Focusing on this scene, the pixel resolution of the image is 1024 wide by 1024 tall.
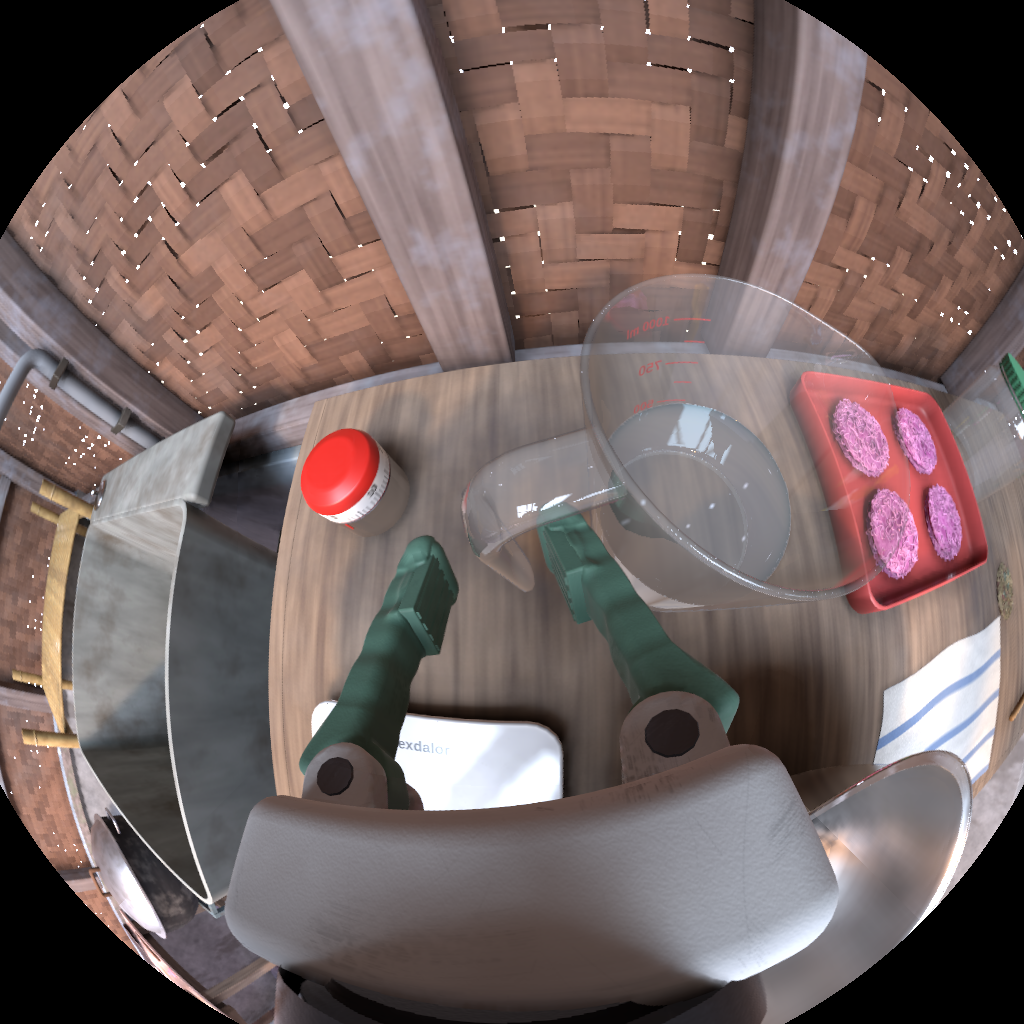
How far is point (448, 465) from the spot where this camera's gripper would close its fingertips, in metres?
0.136

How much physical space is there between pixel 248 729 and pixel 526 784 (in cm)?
35.8

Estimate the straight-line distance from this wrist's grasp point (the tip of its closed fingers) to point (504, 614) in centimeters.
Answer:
9.0

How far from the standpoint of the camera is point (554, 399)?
10.26 inches

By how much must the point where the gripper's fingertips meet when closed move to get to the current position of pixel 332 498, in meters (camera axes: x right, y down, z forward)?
(-0.101, -0.024, 0.056)

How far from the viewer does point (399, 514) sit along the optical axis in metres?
0.239

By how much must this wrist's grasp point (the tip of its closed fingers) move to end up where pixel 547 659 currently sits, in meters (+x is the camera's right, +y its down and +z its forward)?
(0.028, 0.073, 0.062)

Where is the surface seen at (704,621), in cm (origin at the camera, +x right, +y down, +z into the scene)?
(12.0, 6.8, 18.8)

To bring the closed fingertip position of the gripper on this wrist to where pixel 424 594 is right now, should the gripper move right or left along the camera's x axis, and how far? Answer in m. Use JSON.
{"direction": "left", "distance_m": 0.021}

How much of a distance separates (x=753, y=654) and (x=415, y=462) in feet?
0.907

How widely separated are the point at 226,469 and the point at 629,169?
0.671 m

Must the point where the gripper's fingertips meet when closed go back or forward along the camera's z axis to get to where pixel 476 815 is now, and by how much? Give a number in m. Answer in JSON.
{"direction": "back", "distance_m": 0.101}

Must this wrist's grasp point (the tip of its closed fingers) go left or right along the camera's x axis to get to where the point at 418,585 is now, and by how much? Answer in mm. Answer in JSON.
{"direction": "left", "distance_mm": 24}

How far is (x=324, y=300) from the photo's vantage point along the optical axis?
0.281 m

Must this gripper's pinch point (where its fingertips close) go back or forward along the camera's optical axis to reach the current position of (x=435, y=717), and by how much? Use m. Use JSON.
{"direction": "forward", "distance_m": 0.044}

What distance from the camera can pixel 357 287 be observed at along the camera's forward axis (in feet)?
0.901

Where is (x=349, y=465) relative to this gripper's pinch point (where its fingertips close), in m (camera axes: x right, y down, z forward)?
(-0.091, -0.044, 0.059)

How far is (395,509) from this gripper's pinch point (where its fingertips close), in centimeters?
12.4

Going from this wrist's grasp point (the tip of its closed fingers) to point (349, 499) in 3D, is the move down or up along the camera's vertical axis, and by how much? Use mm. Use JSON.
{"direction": "up", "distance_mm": 24}

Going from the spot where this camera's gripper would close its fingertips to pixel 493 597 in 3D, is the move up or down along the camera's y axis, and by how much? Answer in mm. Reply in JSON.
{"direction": "down", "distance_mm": 38}
